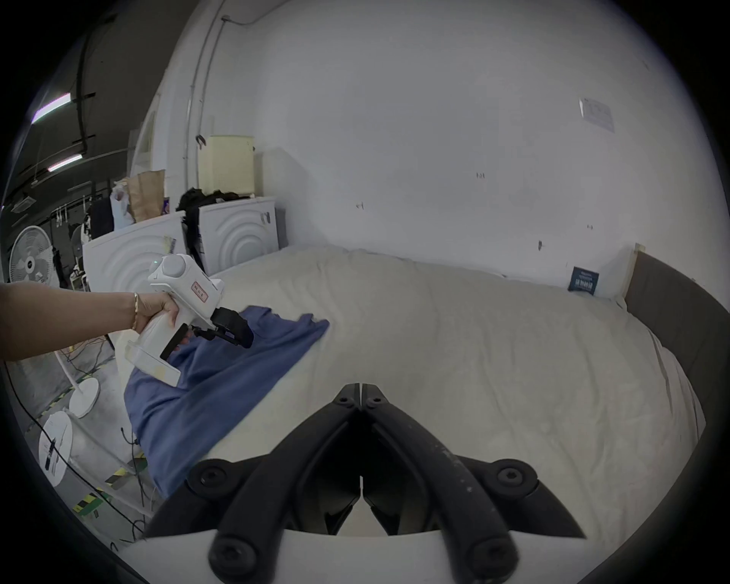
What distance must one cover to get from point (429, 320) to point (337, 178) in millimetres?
1036

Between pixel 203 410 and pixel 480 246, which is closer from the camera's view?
pixel 203 410

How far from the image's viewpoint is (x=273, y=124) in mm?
1201

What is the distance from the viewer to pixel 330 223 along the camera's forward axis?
1.297m

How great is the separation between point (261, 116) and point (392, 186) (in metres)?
1.300

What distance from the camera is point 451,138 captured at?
0.807 m

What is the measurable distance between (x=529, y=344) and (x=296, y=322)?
0.565 m

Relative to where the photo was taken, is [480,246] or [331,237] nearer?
[480,246]

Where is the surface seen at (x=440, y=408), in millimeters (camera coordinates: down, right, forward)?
(182, 118, 297)

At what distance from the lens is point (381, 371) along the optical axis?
14.80 inches

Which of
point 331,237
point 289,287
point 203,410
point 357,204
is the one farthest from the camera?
point 331,237

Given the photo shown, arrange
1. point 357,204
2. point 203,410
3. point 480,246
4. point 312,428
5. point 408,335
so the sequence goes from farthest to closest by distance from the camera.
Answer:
point 357,204, point 480,246, point 408,335, point 203,410, point 312,428

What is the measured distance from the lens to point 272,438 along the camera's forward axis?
0.245 metres

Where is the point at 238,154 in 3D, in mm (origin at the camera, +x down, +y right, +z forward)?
(-952, -870, 1123)

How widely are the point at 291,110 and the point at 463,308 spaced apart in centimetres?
162.4

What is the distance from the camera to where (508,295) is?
0.662 metres

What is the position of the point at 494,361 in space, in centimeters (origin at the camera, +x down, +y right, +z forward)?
(14.1, 26.7, 38.2)

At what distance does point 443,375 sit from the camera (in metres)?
0.361

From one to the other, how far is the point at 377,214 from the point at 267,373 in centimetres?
100.6

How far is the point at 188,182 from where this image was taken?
1286 mm

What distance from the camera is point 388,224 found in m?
1.130

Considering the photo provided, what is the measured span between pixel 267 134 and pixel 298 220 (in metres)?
0.774

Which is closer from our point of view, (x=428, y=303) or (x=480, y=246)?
(x=428, y=303)
